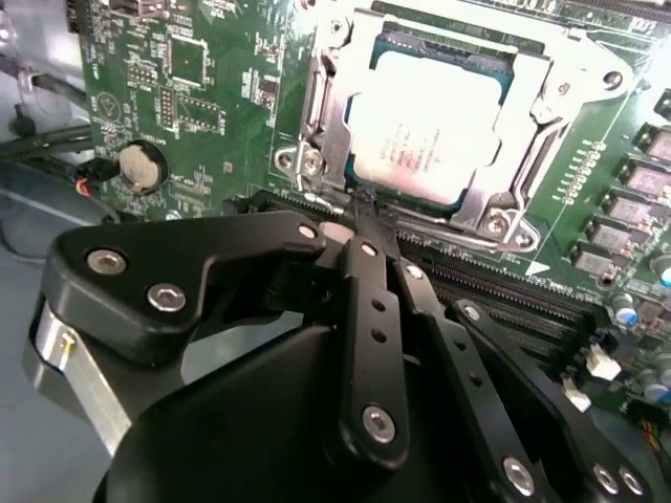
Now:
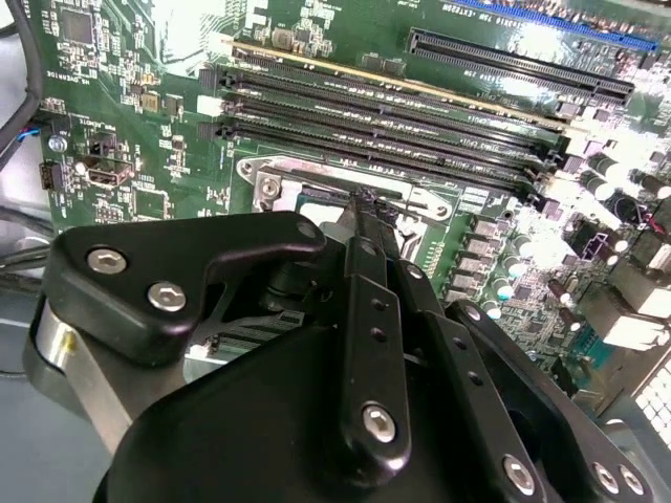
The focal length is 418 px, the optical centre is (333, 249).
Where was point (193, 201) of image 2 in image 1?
[238, 56]
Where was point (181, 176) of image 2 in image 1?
[224, 16]
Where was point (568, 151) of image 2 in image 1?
out of view
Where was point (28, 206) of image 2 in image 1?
[71, 74]
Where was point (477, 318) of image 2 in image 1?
on the gripper
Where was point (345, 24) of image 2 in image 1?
out of view
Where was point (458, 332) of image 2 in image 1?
on the gripper
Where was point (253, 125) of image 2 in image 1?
out of view
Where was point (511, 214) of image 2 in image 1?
out of view
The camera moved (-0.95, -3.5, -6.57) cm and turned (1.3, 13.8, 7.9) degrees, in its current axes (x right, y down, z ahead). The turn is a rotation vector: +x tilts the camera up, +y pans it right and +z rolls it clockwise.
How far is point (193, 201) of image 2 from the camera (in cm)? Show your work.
Same point in image 1: (238, 56)
Lens distortion: small
Corrected for the turn = (238, 56) rotated by (-1.3, -13.8, -7.9) degrees = (97, 73)
Shift in y = 73 − 201 = -128 px
Pixels from centre = 73 − 249 = -176 px
Depth = (focal length × move down − pixels from centre × move ahead) ÷ shift = (418 × (-3.5) − (-176) × (-6.57)) ÷ (-128) = (-1463 − 1156.32) ÷ (-128) = -2619.32 ÷ (-128) = 20.5 cm
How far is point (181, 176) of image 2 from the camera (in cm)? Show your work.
Same point in image 1: (224, 16)
Lens distortion: small
Corrected for the turn = (224, 16) rotated by (-1.3, -13.8, -7.9) degrees = (74, 30)
Shift in y = 30 − 176 = -146 px
Pixels from centre = 30 − 249 = -219 px
Depth = (focal length × move down − pixels from centre × move ahead) ÷ shift = (418 × (-3.5) − (-219) × (-6.57)) ÷ (-146) = (-1463 − 1438.83) ÷ (-146) = -2901.83 ÷ (-146) = 19.9 cm
